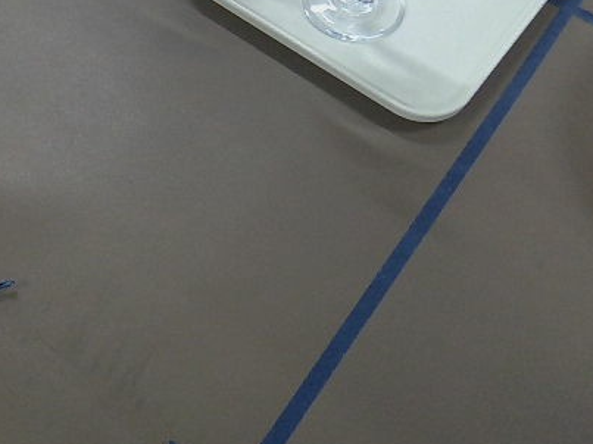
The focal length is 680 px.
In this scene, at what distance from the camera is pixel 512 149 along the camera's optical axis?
1.418ft

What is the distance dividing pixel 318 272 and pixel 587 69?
24.0cm

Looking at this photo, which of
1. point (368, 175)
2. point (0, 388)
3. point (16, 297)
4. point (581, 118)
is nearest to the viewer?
point (0, 388)

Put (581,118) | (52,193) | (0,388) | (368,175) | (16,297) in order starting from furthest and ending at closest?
(581,118) > (368,175) > (52,193) > (16,297) > (0,388)

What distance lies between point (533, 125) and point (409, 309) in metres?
0.15

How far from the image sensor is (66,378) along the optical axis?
1.103 ft

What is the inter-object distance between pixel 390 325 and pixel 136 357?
0.14 meters

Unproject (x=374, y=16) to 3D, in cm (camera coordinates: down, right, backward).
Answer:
(-13.8, 5.2, -46.7)

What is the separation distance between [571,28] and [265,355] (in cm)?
31.7

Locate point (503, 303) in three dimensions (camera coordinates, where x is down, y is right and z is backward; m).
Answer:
(0.045, 0.113, -0.383)

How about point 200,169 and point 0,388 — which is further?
point 200,169

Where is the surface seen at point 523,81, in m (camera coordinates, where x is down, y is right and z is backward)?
(-0.092, 0.147, -0.459)

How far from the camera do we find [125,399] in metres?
0.34

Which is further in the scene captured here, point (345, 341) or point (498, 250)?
point (498, 250)

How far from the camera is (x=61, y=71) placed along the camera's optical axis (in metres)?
0.42

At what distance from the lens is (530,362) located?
14.49 inches

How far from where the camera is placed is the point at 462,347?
0.37 metres

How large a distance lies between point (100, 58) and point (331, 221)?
18.2cm

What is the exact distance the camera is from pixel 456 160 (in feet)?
1.39

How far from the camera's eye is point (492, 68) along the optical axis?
444 mm

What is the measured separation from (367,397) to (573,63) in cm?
27.4

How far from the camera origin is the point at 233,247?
38.0cm

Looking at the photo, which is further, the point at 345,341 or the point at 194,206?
the point at 194,206
